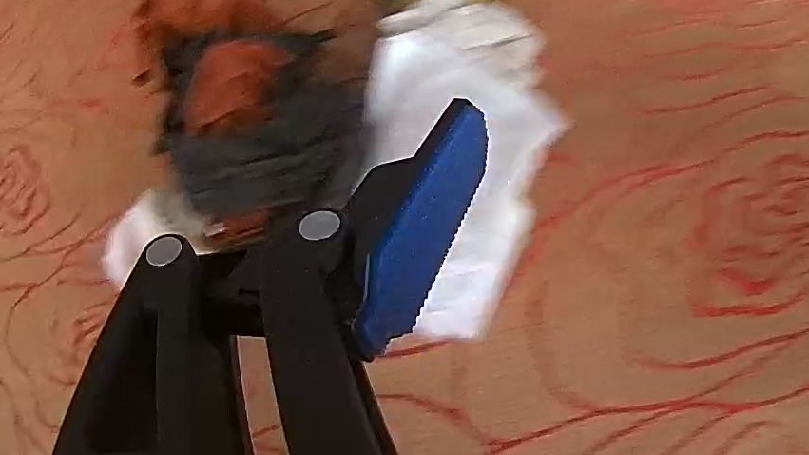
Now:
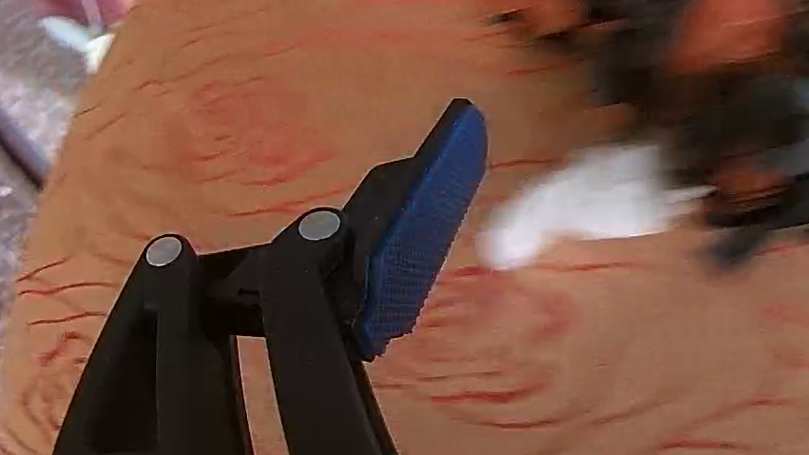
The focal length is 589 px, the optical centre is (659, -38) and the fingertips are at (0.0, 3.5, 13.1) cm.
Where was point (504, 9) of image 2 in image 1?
[139, 72]
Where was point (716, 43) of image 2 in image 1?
[214, 97]
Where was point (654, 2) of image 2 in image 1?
[190, 61]
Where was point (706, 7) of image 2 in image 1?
[209, 64]
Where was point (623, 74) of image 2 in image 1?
[172, 127]
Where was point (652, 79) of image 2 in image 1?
[184, 130]
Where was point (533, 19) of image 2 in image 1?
[153, 80]
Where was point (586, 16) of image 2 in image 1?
[166, 76]
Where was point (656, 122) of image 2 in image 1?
[178, 169]
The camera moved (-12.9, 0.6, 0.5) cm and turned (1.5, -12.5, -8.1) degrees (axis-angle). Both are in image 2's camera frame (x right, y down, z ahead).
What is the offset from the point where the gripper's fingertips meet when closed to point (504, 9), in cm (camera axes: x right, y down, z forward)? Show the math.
In image 1: (139, 72)
Lens distortion: too large to triangulate
Depth ≈ 22.1 cm
Right of the camera ≈ -6.0 cm
Down from the camera ≈ 1.8 cm
From the fingertips = (right, down, depth) - fingertips = (-6.0, 1.8, 22.1) - (0.0, 3.5, 13.1) = (-6.0, -1.7, 9.0) cm
If I closed now, would that point be between the fingertips? no
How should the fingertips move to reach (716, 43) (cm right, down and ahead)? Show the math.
In image 1: (214, 97)
Lens distortion: too large to triangulate
Depth ≈ 16.7 cm
Right of the camera = (x - centre x) * depth / focal length = (716 - 659) * 16.7 / 589 = 1.6 cm
Down from the camera = (y - centre y) * depth / focal length = (43 - (-38)) * 16.7 / 589 = 2.3 cm
From the fingertips = (right, down, depth) - fingertips = (1.6, 2.3, 16.7) - (0.0, 3.5, 13.1) = (1.6, -1.2, 3.6) cm
If I closed now, would that point be between the fingertips? no
